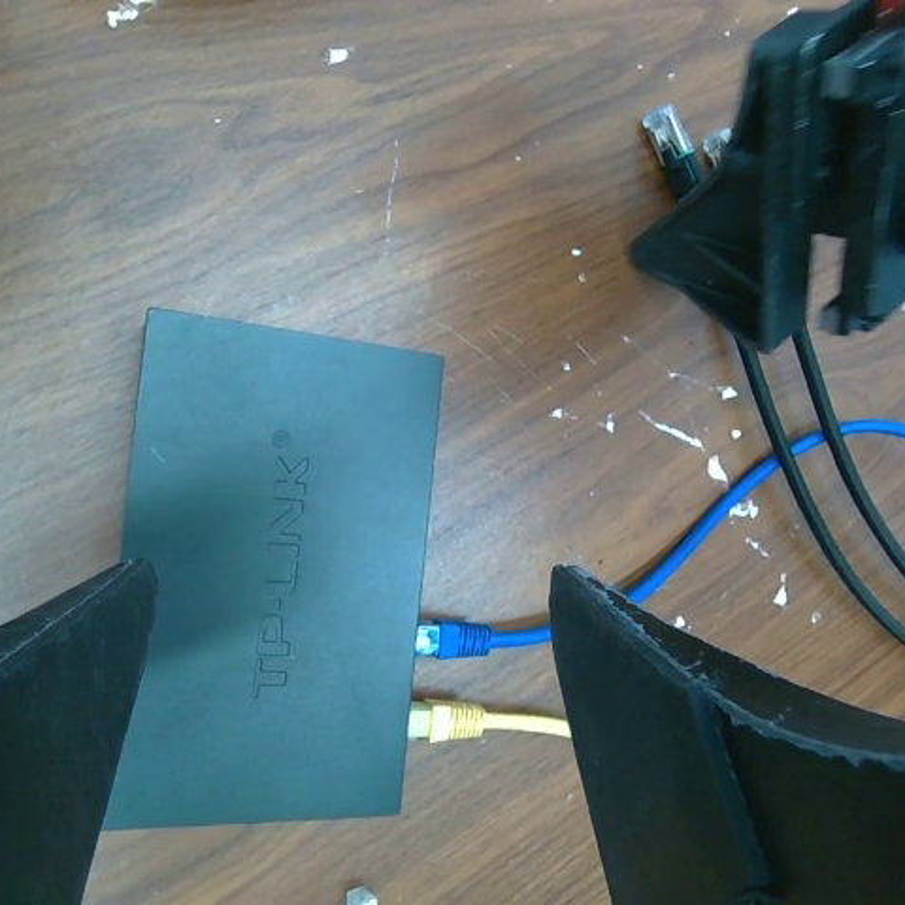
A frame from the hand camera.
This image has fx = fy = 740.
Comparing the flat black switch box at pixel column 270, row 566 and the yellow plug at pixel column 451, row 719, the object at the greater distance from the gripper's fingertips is the yellow plug.
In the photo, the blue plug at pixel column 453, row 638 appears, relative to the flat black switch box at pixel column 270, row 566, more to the right.
